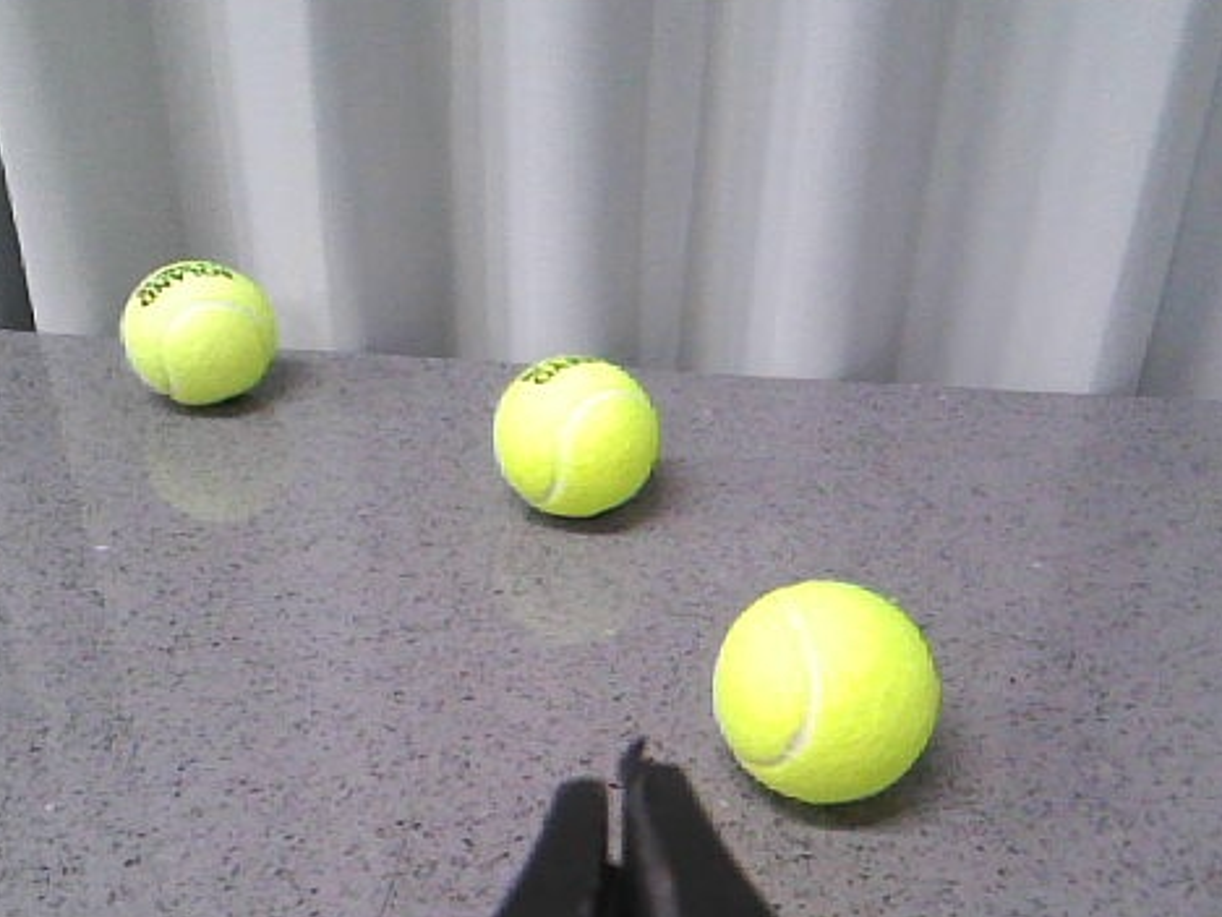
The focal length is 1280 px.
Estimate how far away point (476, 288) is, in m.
0.691
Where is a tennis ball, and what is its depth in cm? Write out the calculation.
Position in the image: (826, 675)
Edges: (720, 656), (933, 728)
Apparent size = sqrt((933 - 720)^2 + (728 - 656)^2) = 225 px
Real size ≈ 6.5 cm
Distance = focal length * real size / apparent size = 1280 * 6.5 / 225 = 37.0 cm
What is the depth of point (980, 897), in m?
0.368
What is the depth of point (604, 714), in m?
0.432
